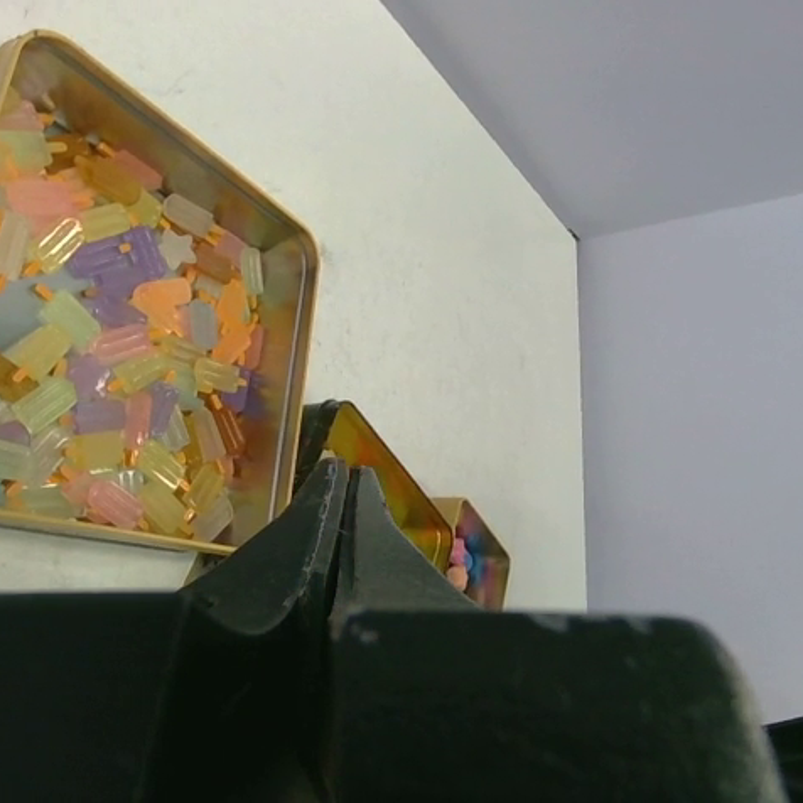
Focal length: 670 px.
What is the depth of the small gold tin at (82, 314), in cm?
27.5
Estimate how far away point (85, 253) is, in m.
0.306
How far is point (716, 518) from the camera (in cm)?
89.7
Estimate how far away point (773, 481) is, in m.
0.866
